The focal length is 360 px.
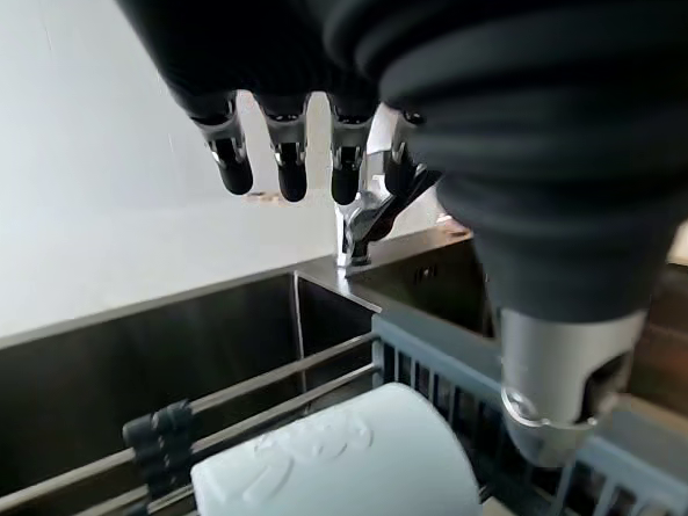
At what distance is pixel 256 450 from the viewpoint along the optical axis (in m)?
0.146

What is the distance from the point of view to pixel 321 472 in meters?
0.137

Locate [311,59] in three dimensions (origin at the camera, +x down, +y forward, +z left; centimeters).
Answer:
(-4.0, 7.6, 0.7)

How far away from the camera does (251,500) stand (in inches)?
5.06

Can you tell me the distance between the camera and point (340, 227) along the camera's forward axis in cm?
50.3

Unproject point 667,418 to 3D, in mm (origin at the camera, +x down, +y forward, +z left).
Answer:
(75, 166, -151)

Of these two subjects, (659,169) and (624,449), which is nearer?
(659,169)

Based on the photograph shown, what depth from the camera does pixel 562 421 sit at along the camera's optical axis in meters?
0.076

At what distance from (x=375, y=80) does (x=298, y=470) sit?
0.450ft

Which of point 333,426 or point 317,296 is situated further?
point 317,296

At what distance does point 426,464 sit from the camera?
0.146 meters

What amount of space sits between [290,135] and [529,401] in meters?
0.139

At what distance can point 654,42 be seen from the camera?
4.3cm

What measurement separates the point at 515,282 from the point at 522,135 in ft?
0.087

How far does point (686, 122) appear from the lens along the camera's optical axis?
0.046 meters

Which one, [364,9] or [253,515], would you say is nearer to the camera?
[364,9]

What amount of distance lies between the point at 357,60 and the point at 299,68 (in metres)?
0.023
